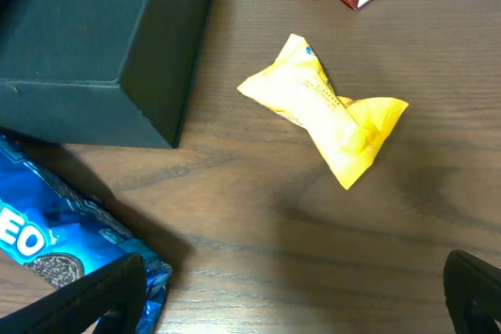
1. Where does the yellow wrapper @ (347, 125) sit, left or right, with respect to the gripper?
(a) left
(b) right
(b) right
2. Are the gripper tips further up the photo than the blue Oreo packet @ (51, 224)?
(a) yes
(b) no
(b) no
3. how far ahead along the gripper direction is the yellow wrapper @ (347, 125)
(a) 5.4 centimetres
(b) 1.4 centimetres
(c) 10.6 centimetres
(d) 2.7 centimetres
(c) 10.6 centimetres
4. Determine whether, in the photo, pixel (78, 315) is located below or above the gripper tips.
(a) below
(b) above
(a) below
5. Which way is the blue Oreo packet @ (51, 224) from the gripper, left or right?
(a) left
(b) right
(a) left
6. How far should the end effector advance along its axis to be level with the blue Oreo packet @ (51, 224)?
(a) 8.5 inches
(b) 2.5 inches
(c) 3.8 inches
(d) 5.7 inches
(b) 2.5 inches
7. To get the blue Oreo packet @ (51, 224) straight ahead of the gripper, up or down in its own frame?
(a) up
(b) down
(b) down
